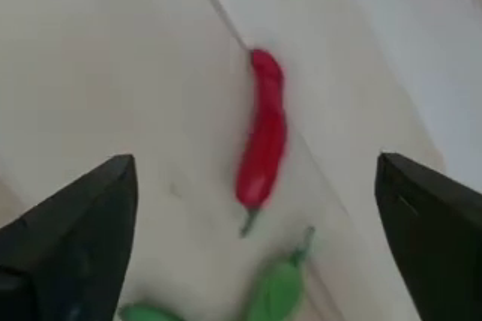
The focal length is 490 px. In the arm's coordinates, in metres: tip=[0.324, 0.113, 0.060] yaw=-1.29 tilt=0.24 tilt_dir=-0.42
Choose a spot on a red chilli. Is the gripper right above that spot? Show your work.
Red chilli: pixel (260, 135)
Where the gripper would land: (214, 115)
Gap right in the image ≈ 0.016 m
Gap up in the image ≈ -0.007 m
Image right, in the arm's axes = (cos(yaw), sin(yaw)) = (cos(-1.29), sin(-1.29)) = (0.277, -0.961)
Image up, in the arm's axes = (-sin(yaw), cos(yaw)) = (0.961, 0.277)
Move = gap right × image right + gap up × image up = 0.016 × (0.277, -0.961) + (-0.007) × (0.961, 0.277) = (-0.002, -0.017) m
Goal = tip + move = (0.324, 0.113) + (-0.002, -0.017) = (0.322, 0.096) m
Distance to move = √((-0.002)² + (-0.017)²) = 0.017 m
Lined up (within 0.02 m)? 0.017 < 0.02, so yes
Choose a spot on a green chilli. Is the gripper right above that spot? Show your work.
Green chilli: pixel (274, 300)
Where the gripper would land: (214, 115)
Gap right in the image ≈ 0.023 m
Gap up in the image ≈ -0.072 m
Image right, in the arm's axes = (cos(yaw), sin(yaw)) = (cos(-1.29), sin(-1.29)) = (0.277, -0.961)
Image up, in the arm's axes = (-sin(yaw), cos(yaw)) = (0.961, 0.277)
Move = gap right × image right + gap up × image up = 0.023 × (0.277, -0.961) + (-0.072) × (0.961, 0.277) = (-0.063, -0.042) m
Goal = tip + move = (0.324, 0.113) + (-0.063, -0.042) = (0.261, 0.071) m
Distance to move = √((-0.063)² + (-0.042)²) = 0.076 m
Lined up (within 0.02 m)? 0.076 ≥ 0.02, so no
